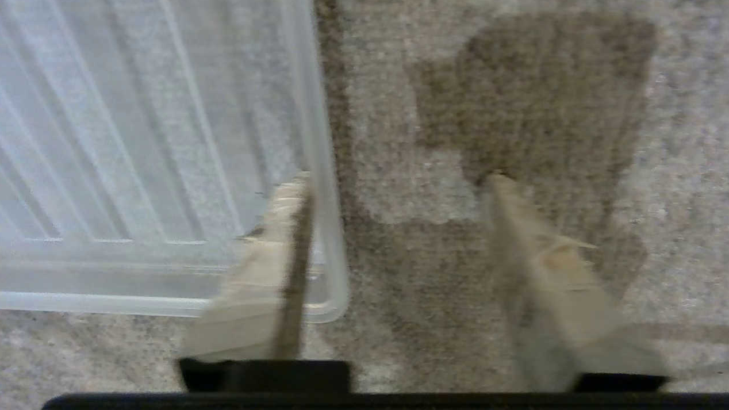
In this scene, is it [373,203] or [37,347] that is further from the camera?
[37,347]

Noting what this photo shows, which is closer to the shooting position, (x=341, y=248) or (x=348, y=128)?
(x=348, y=128)

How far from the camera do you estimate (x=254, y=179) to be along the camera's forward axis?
13.2cm

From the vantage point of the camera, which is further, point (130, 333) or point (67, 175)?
point (130, 333)

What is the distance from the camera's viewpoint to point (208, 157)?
0.13 meters

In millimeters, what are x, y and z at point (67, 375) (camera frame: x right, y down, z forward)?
(-194, 111, 240)

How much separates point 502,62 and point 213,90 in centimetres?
8.7

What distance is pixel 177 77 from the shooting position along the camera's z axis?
0.12 meters

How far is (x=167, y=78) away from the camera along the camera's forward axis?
0.12 meters

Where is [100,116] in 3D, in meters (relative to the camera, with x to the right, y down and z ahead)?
(-0.092, -0.031, 0.128)

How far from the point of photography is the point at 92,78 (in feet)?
0.39

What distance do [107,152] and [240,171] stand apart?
0.05 m

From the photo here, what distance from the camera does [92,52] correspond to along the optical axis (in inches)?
4.53

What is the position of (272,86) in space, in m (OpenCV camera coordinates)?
(-0.028, -0.036, 0.113)

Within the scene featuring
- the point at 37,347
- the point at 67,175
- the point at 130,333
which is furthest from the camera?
the point at 37,347

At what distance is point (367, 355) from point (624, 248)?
0.12 m

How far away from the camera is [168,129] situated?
0.13 metres

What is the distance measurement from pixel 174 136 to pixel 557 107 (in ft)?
0.40

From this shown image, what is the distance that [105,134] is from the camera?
132mm

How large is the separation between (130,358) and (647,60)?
0.893 ft

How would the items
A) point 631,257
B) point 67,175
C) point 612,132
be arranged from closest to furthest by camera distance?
point 612,132 < point 631,257 < point 67,175

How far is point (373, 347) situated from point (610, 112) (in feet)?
0.43

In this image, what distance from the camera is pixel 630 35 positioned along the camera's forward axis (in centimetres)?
9.1
